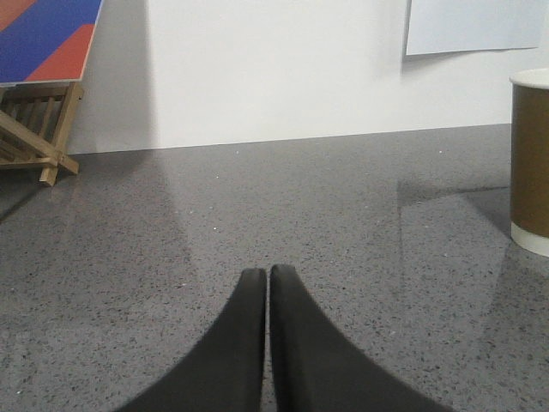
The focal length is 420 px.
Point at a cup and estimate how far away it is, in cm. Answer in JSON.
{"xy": [529, 163], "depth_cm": 31.5}
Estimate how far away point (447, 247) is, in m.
0.332
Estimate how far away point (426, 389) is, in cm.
21.3
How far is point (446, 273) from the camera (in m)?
0.301
